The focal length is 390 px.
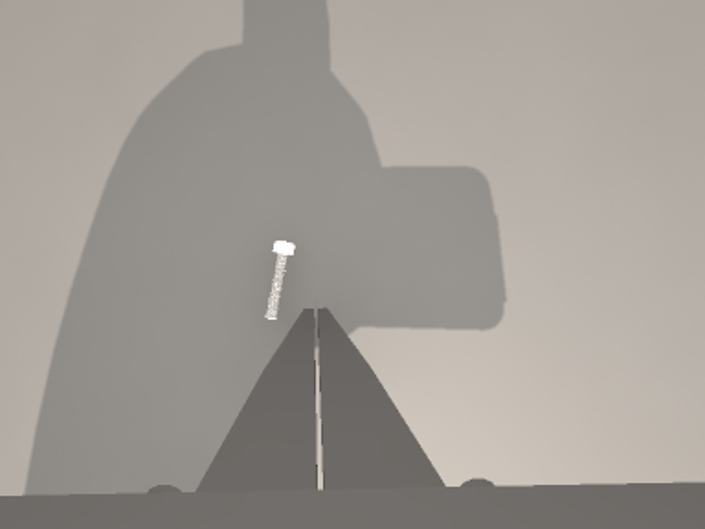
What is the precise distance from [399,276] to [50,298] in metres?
0.126

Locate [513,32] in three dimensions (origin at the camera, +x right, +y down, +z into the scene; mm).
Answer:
(58, -86, 144)

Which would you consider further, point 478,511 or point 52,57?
point 52,57

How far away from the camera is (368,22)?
0.143m

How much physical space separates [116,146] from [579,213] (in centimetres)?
16.8

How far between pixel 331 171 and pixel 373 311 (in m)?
0.051

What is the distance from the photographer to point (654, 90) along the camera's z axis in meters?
0.144

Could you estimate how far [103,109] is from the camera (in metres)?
0.138

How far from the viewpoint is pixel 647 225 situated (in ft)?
0.457

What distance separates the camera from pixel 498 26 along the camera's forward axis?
0.145 metres

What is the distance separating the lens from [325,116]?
0.140 metres

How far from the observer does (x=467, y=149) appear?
0.459ft

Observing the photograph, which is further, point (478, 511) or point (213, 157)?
point (213, 157)

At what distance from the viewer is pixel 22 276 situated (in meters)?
0.131

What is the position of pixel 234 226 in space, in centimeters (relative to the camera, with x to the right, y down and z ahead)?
(-4.4, -1.4, 13.5)

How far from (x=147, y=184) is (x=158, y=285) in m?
0.038

